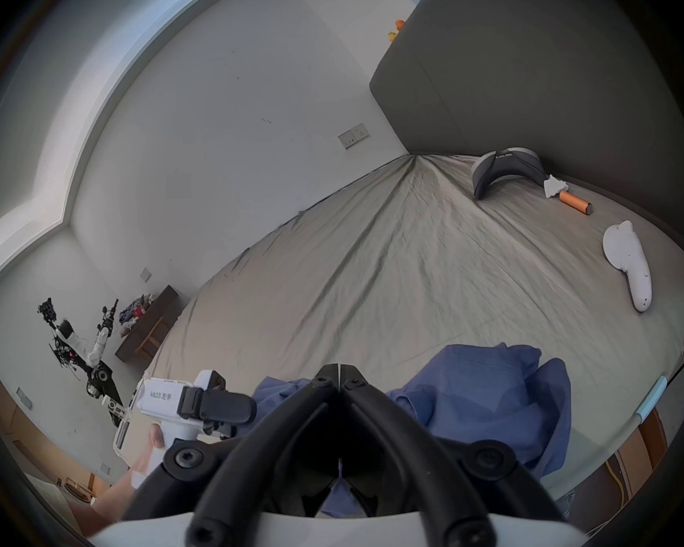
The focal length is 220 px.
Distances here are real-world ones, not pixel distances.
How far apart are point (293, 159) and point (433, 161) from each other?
0.869 meters

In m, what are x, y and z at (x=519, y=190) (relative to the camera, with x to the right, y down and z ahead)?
(0.374, -0.175, 0.339)

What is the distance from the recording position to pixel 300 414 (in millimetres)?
64

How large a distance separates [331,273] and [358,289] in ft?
0.406

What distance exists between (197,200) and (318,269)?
52.74 inches

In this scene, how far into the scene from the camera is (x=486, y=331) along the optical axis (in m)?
0.208

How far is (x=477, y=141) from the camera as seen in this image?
1.602ft

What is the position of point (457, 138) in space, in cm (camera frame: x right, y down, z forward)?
(39.1, -45.3, 58.0)

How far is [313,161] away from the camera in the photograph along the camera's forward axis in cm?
125.9

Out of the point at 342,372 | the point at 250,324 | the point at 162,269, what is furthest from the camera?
the point at 162,269

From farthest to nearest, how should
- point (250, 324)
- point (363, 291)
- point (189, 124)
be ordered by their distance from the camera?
point (189, 124) → point (250, 324) → point (363, 291)

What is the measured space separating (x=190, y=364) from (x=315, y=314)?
0.535m

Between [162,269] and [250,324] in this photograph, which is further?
[162,269]

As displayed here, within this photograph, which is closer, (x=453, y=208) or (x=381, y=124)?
(x=453, y=208)

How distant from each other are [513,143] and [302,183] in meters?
1.215

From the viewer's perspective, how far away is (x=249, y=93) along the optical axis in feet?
3.222

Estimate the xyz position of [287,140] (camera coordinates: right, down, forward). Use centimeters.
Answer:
(-33.9, -82.7, 117.6)

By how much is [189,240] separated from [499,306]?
190.8cm

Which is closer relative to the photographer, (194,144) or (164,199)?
(194,144)

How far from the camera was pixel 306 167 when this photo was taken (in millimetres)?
1277

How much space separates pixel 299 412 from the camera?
65 mm

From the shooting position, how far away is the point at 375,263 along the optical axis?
0.447 m

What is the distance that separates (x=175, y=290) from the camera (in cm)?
168.6
